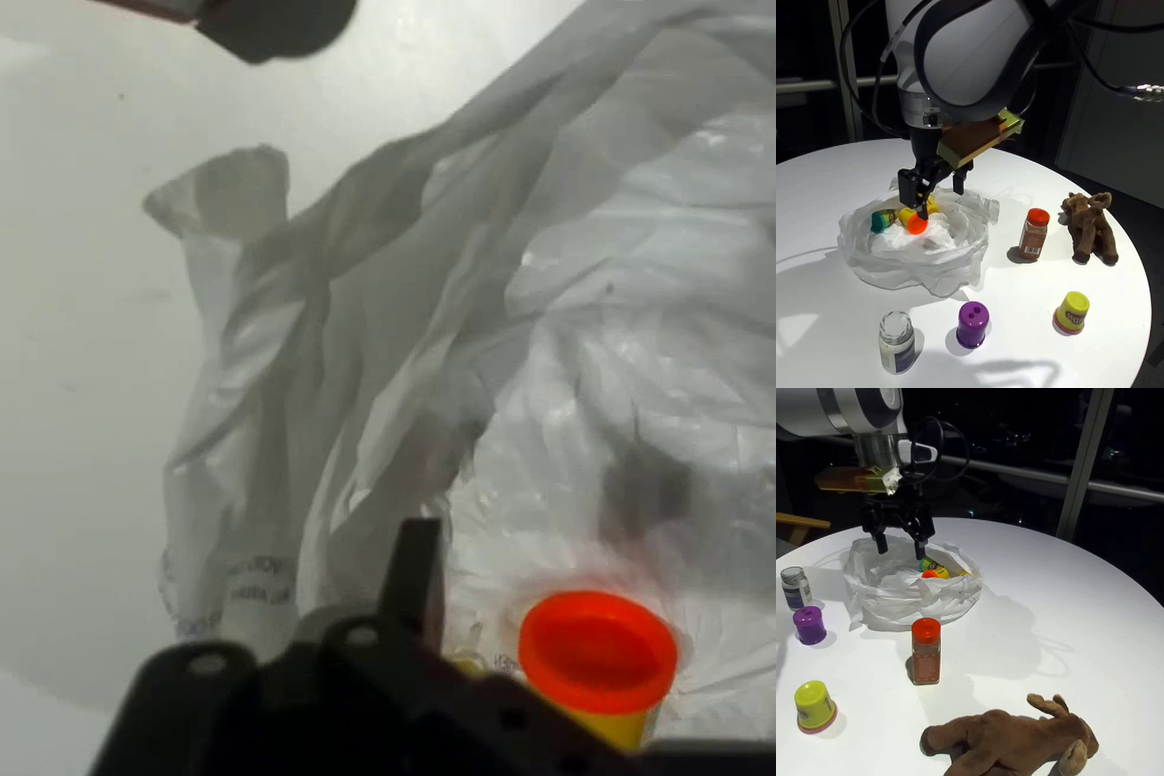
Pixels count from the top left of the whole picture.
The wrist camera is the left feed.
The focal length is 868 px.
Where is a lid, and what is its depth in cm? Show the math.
Pixel: (598, 651)
Endpoints: (518, 647), (676, 658)
Size in pixels = √((676 - 518)² + (658 - 647)²) = 158 px
Real size ≈ 5.1 cm
Depth = focal length × real size / size in pixels = 868 × 5.1 / 158 = 28.0 cm
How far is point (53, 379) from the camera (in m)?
0.310
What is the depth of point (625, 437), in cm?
27.8
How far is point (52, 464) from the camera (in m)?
0.321
